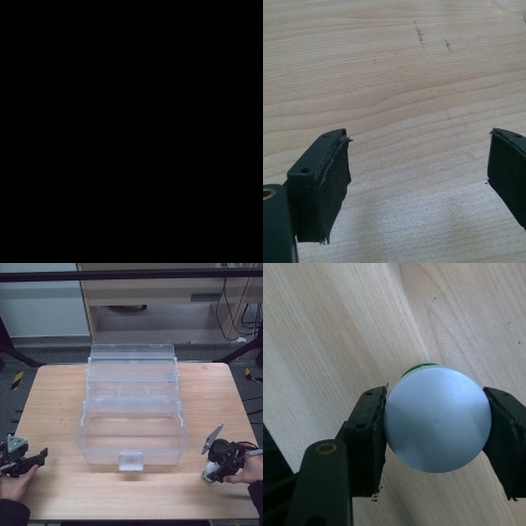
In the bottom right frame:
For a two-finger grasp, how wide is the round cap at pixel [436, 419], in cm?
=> 4cm
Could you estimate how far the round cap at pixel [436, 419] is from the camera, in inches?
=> 3in
